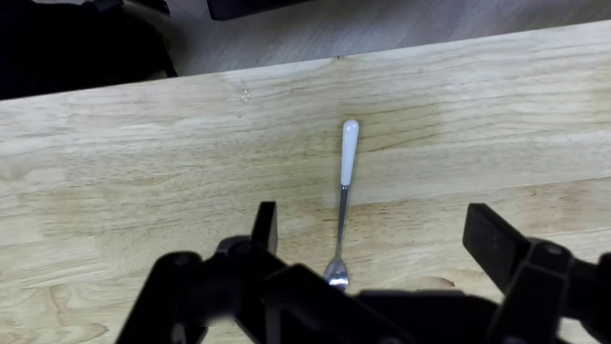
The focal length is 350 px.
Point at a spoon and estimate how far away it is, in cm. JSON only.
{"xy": [336, 274], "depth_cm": 34.7}
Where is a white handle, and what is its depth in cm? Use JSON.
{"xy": [351, 125], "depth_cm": 30.9}
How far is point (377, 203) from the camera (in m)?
0.336
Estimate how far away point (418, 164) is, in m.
0.325
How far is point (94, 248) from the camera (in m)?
0.352
